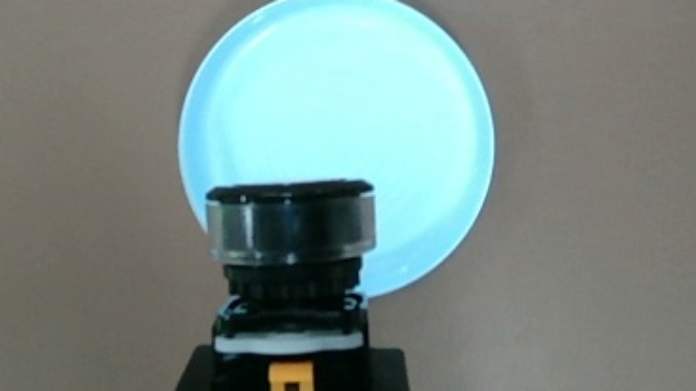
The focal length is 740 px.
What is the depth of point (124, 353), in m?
0.480
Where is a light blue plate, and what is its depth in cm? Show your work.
Location: (334, 81)
Endpoints: (199, 70), (487, 192)
Apparent size = √((487 - 199)² + (192 - 70)²) = 313 px
Physical size ≈ 18.5 cm
Distance = focal length · physical size / apparent size = 740 · 18.5 / 313 = 43.7 cm
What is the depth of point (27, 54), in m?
0.451
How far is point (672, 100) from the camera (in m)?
0.447
